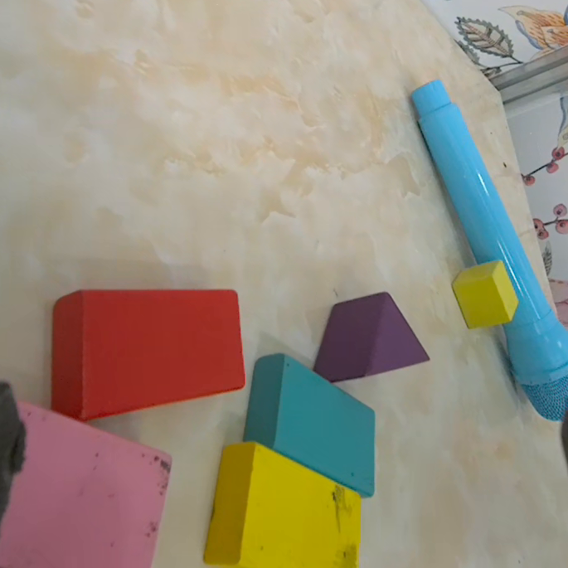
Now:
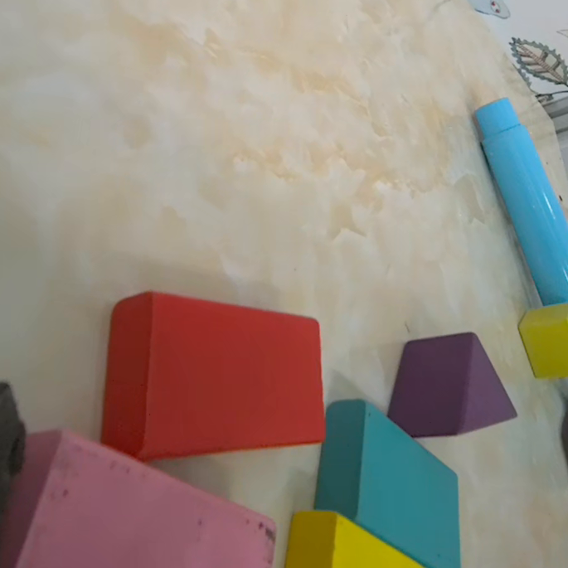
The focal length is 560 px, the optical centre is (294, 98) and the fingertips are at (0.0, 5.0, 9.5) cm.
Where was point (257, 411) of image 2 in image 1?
[183, 372]
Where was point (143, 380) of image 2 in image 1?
[80, 359]
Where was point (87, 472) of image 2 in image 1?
[37, 433]
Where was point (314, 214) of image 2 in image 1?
[243, 202]
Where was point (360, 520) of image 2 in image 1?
[277, 448]
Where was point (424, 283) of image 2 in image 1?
[354, 252]
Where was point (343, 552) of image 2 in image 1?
[260, 473]
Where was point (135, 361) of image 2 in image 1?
[73, 344]
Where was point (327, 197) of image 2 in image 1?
[255, 185]
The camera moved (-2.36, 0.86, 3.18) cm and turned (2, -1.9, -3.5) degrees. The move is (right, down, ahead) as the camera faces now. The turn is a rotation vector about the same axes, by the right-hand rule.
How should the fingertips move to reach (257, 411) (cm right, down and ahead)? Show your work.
Match in image 1: (183, 372)
Lens distortion: small
Corrected for the turn = (183, 372) rotated by (-2, 1.9, 3.5) degrees = (183, 388)
Shift in x = 183 - 257 = -74 px
Pixels from centre = 183 - 294 = -111 px
Depth = (focal length · move right - pixels from centre · move ahead) / shift = (560 · (-2.36) - (-111) · 3.18) / (-74) = (-1321.6 - (-352.98)) / (-74) = -968.62 / (-74) = 13.1 cm
Right of the camera ≈ -0.9 cm
Down from the camera ≈ 6.9 cm
From the fingertips = (right, down, depth) - fingertips = (-0.9, 6.9, 13.1) - (0.0, 5.0, 9.5) = (-0.9, 1.9, 3.6) cm
Between the fingers? no
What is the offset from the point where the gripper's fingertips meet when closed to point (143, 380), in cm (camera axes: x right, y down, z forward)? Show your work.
Match in image 1: (80, 359)
Lens distortion: small
Corrected for the turn = (80, 359) rotated by (-2, 1.9, 3.5) degrees = (82, 367)
Shift in x = 82 - 143 = -61 px
Pixels from centre = 82 - 294 = -212 px
Depth = (focal length · move right - pixels from centre · move ahead) / shift = (560 · (-2.36) - (-212) · 3.18) / (-61) = (-1321.6 - (-674.16)) / (-61) = -647.44 / (-61) = 10.6 cm
Right of the camera ≈ -2.9 cm
Down from the camera ≈ 5.0 cm
From the fingertips = (right, down, depth) - fingertips = (-2.9, 5.0, 10.6) - (0.0, 5.0, 9.5) = (-2.9, 0.0, 1.1) cm
Between the fingers? maybe
